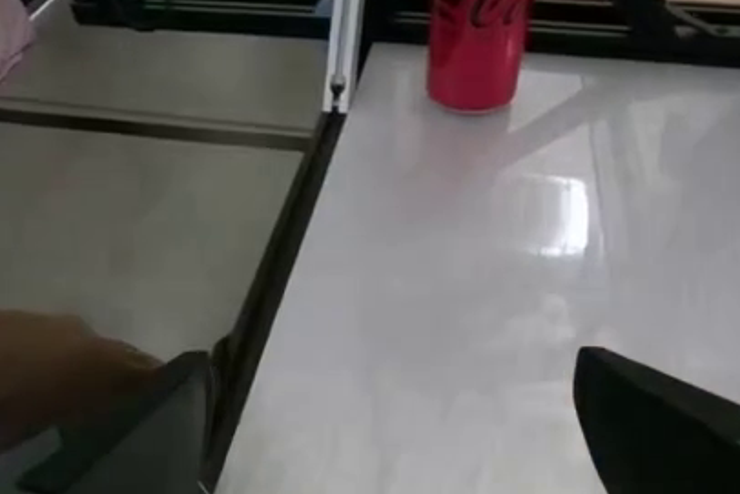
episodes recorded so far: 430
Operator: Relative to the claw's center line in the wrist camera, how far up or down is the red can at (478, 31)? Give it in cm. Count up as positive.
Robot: +7.4
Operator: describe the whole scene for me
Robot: A glossy white tabletop fills most of the right side, with a red can standing near its far edge and a bright light reflection on the surface. To the left, past the table's dark edge, there's a pale floor crossed by a bar and part of what looks like a hand or arm. Dark gripper fingers poke in at the lower left and right.
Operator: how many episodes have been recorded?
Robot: 430 episodes
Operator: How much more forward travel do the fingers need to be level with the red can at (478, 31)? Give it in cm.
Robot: 31.6
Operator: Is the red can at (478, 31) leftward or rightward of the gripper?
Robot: right
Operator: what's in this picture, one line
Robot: A wrist or gripper camera view of a shiny white table with a red can at the far side and dark gripper fingers at the bottom.
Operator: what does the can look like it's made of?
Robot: It looks like painted metal, probably aluminum.
